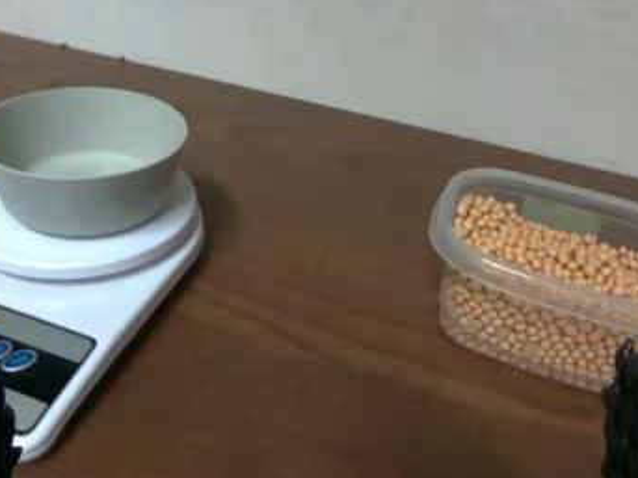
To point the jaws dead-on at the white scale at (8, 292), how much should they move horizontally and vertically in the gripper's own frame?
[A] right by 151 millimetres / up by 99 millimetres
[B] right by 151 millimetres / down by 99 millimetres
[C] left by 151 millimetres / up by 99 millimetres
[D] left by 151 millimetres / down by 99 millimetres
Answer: [D] left by 151 millimetres / down by 99 millimetres
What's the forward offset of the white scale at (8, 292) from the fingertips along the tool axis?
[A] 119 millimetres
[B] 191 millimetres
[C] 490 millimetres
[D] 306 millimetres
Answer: [B] 191 millimetres
